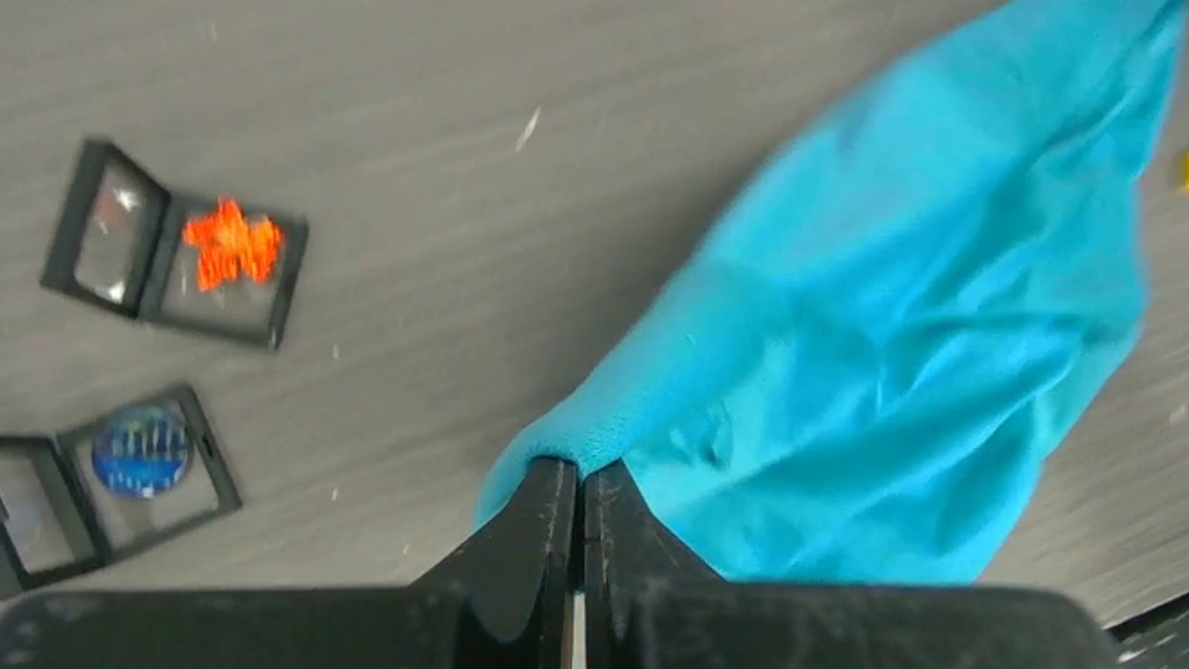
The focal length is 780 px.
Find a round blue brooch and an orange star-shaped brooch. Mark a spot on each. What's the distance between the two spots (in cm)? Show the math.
Round blue brooch: at (143, 450), depth ≈ 36.8 cm
Orange star-shaped brooch: at (227, 241), depth ≈ 38.5 cm
Gap in the image plane ≈ 10.7 cm
Depth gap = 38.5 − 36.8 = 1.7 cm
Straight-line distance = √(gap in the image plane² + depth gap²) = √(10.7² + 1.7²) = 10.8 cm
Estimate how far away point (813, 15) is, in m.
0.463
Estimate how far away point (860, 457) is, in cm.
40.1
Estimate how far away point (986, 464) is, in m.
0.411
